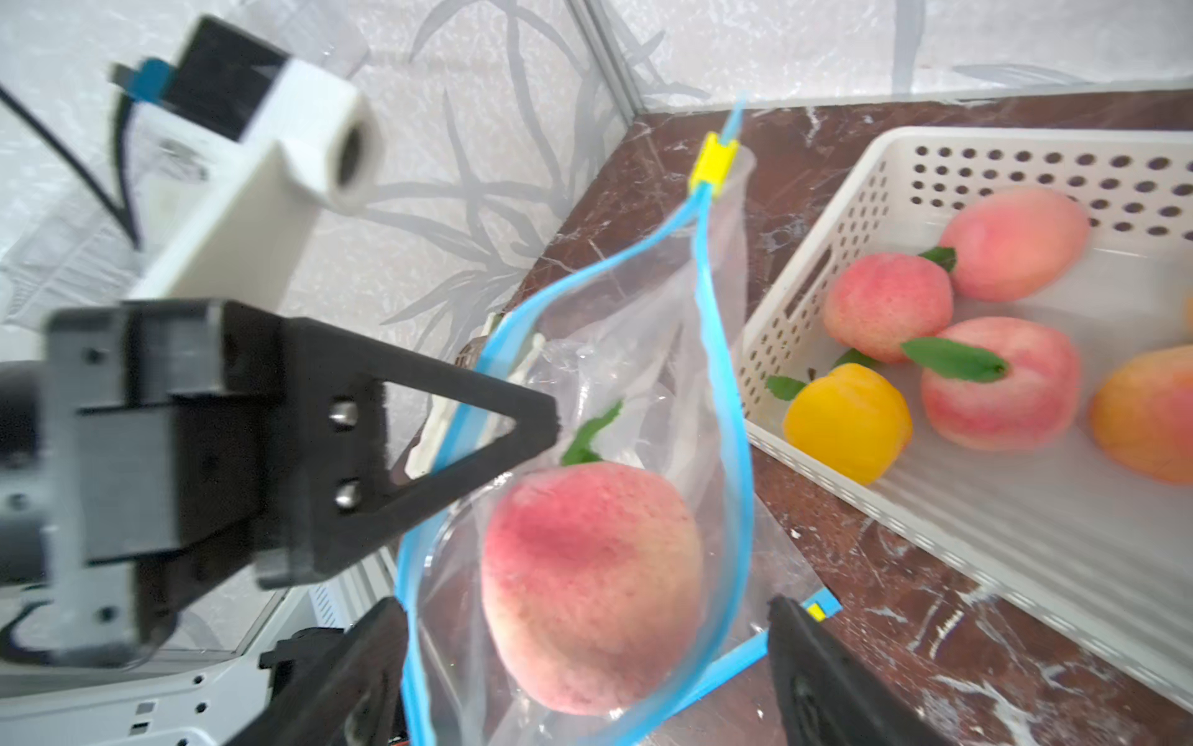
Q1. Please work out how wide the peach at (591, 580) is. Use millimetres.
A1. 68 millimetres, roughly.

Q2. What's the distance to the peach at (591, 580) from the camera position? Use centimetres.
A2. It's about 12.0 centimetres away.

